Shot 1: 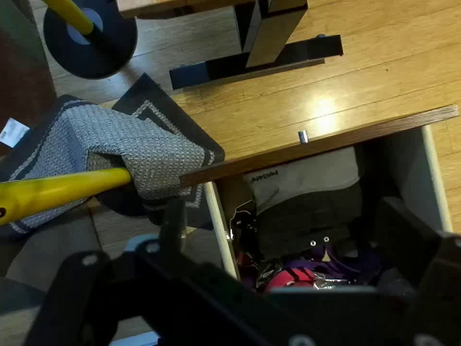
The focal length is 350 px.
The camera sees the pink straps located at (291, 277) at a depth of two feet.
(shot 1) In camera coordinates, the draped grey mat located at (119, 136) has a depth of four feet.
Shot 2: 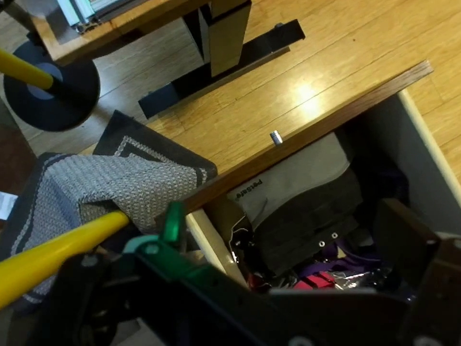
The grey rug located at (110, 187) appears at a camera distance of four feet.
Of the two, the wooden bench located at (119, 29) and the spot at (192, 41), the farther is the spot at (192, 41).
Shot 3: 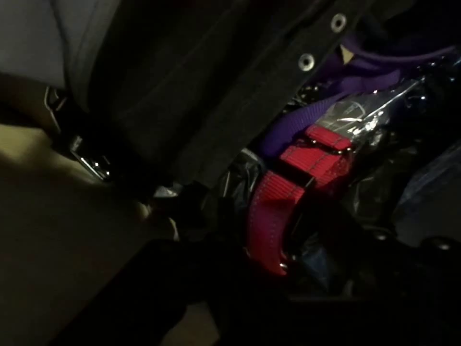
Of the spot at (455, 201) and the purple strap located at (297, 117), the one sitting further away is the spot at (455, 201).
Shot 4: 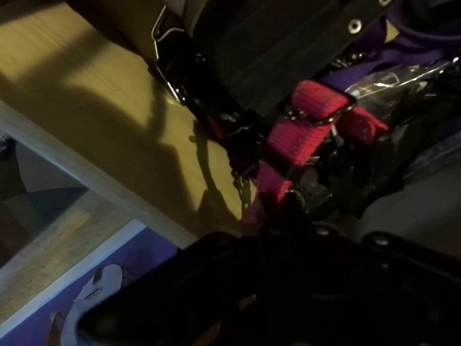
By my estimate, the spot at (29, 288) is five feet from the camera.
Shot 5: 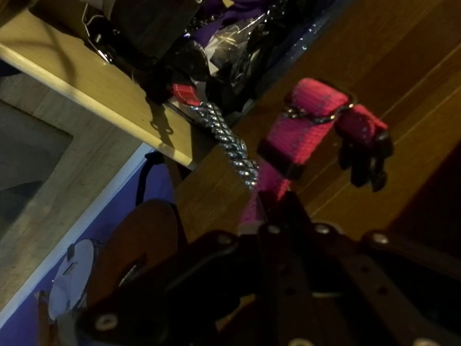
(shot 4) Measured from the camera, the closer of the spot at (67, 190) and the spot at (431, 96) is the spot at (431, 96).
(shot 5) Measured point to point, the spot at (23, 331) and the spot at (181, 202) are five feet apart.
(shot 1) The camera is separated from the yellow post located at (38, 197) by two feet.
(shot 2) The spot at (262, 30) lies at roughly four feet from the camera.
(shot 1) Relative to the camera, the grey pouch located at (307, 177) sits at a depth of two feet.
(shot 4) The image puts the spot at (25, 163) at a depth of four feet.
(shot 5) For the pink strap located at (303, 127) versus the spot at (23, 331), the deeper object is the spot at (23, 331).
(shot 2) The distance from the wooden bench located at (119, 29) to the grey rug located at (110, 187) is two feet.
